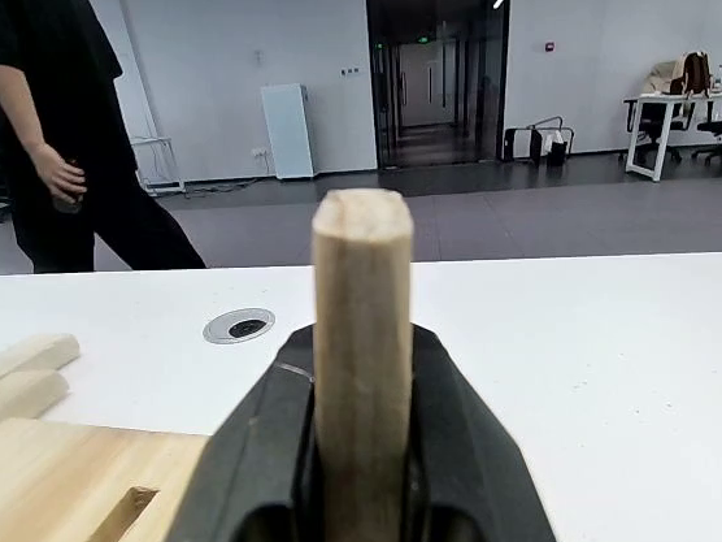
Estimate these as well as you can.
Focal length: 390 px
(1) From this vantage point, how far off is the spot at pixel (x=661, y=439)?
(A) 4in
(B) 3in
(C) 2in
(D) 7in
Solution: D
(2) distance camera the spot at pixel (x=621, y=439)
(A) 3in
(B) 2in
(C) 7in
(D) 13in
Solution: C
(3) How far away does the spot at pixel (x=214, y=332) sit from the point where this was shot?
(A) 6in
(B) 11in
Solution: B
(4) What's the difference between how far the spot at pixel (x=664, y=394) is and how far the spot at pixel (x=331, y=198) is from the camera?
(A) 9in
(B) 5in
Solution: B
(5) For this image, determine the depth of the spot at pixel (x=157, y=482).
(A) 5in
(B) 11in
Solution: A
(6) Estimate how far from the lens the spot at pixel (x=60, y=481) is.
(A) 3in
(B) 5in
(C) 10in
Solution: B
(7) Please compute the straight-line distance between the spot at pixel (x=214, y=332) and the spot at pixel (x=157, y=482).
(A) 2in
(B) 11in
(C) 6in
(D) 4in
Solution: C
